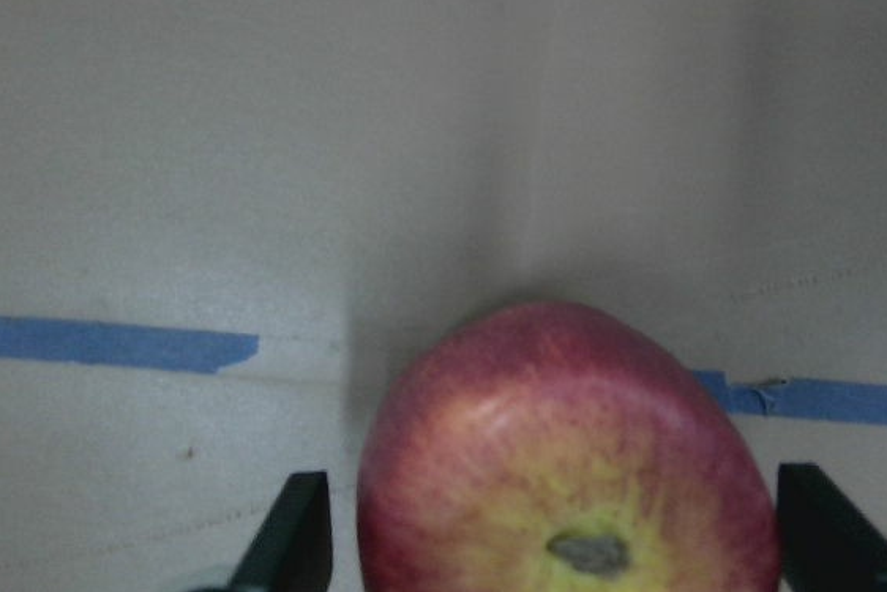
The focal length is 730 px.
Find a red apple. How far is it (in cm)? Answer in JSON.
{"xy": [548, 460], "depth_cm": 11.1}
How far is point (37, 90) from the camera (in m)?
0.17
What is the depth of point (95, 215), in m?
0.17
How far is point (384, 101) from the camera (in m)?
0.17
